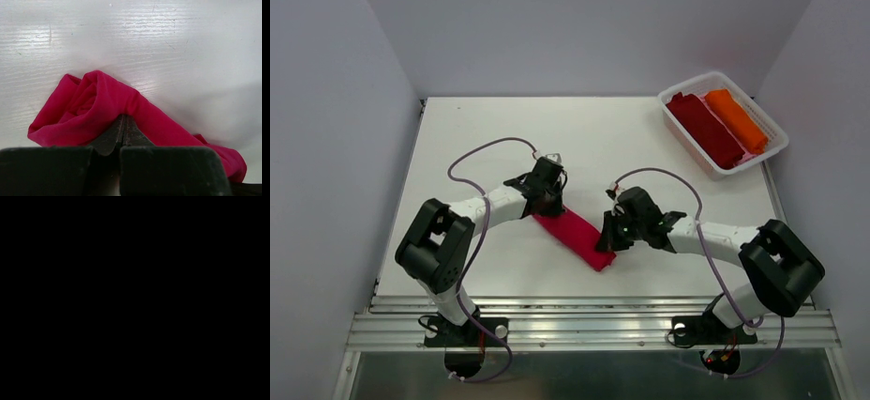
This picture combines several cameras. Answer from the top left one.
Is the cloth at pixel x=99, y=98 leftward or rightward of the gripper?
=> For the cloth at pixel x=99, y=98, it's left.
